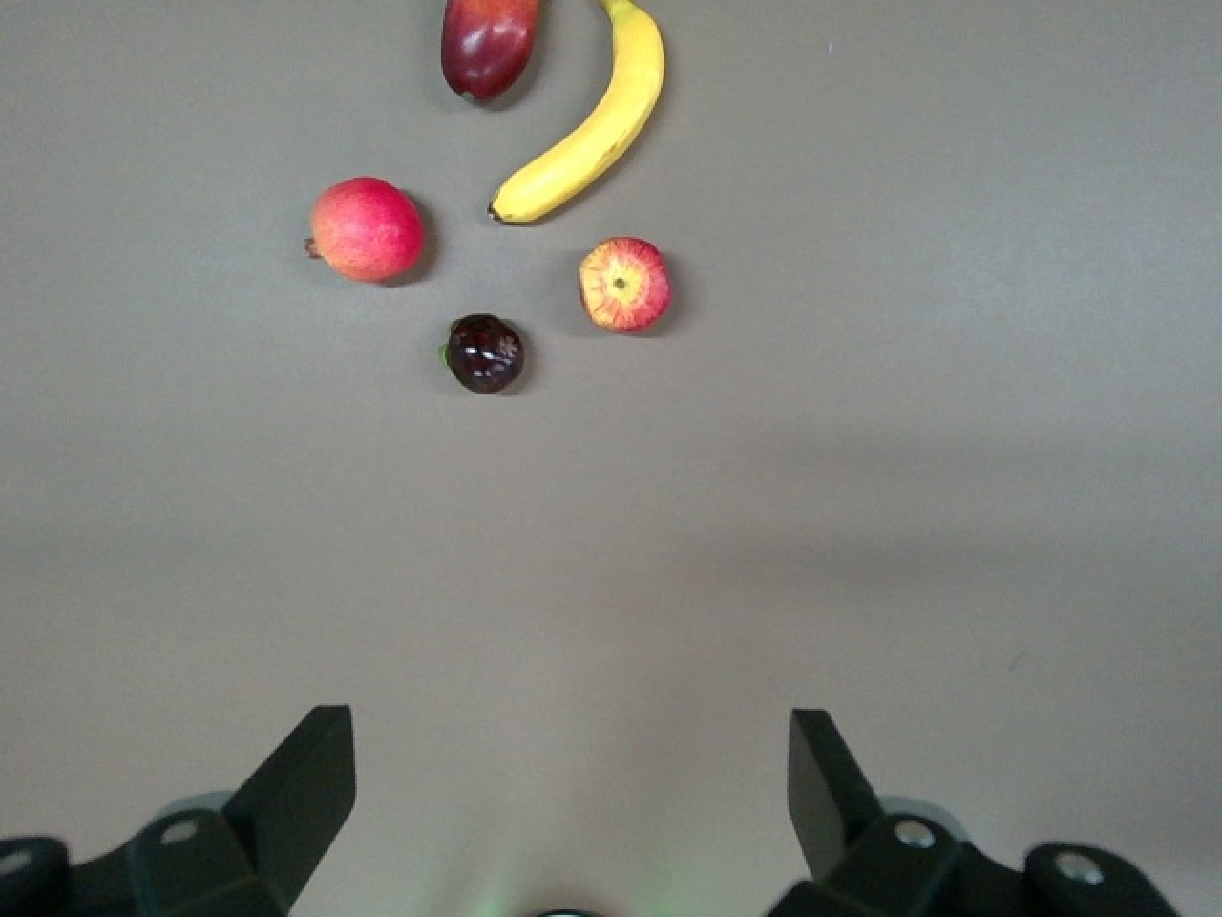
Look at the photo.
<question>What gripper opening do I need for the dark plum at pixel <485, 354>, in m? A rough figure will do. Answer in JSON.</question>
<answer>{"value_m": 0.06}</answer>
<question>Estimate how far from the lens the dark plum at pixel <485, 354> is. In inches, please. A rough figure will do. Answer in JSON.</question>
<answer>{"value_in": 22}</answer>
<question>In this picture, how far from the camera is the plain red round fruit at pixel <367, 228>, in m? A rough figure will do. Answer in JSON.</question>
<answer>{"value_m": 0.53}</answer>
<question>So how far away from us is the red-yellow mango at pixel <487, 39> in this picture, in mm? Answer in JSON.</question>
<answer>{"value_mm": 519}</answer>
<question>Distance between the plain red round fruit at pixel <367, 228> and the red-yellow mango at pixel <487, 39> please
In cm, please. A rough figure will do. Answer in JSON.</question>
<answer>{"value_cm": 16}</answer>
